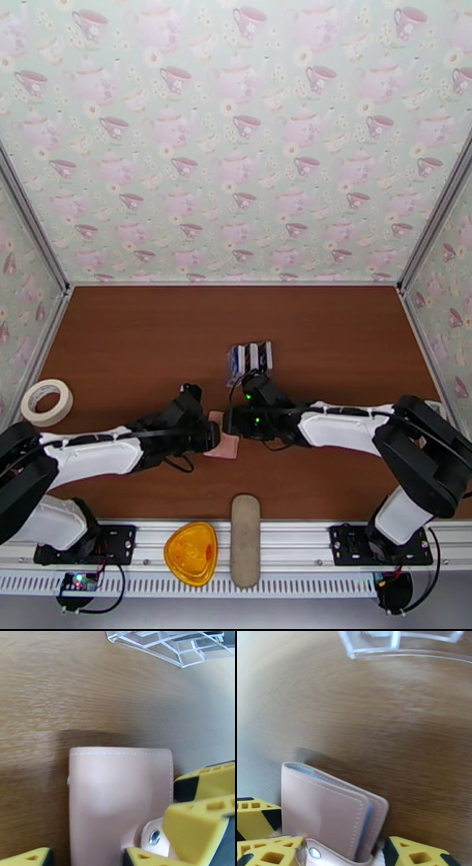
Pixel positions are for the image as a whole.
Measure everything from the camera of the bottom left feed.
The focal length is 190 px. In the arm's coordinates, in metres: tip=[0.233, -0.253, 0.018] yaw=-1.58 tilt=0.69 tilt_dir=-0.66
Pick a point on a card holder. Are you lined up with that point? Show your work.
Card holder: at (116, 797)
Going straight down, the gripper lands at: (95, 852)
Offset right in the picture ≈ 0.010 m
Offset up in the picture ≈ 0.029 m
Picture right, in the arm's axes = (cos(yaw), sin(yaw)) = (cos(-1.58), sin(-1.58)) = (-0.009, -1.000)
Picture up, in the arm's axes = (-sin(yaw), cos(yaw)) = (1.000, -0.009)
Move = offset right × picture right + offset up × picture up = 0.010 × (-0.009, -1.000) + 0.029 × (1.000, -0.009) = (0.029, -0.010) m
Goal = tip + move = (0.233, -0.253) + (0.029, -0.010) = (0.262, -0.263) m
Distance to move = √(0.029² + (-0.010)²) = 0.031 m
Lined up (within 0.02 m)? 0.031 ≥ 0.02, so no
